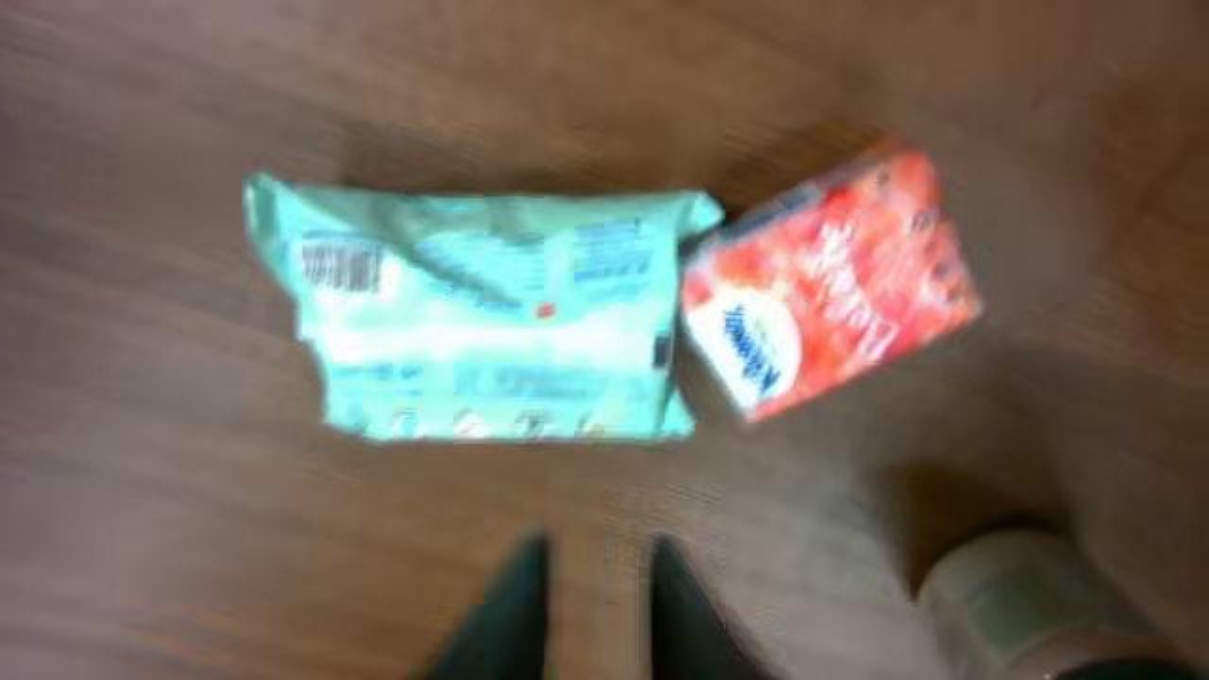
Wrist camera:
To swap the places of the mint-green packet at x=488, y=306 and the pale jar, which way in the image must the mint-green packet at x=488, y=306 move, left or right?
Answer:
right
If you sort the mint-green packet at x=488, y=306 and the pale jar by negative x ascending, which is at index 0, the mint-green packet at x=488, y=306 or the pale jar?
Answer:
the pale jar
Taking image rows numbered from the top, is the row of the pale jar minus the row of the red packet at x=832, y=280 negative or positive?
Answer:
positive
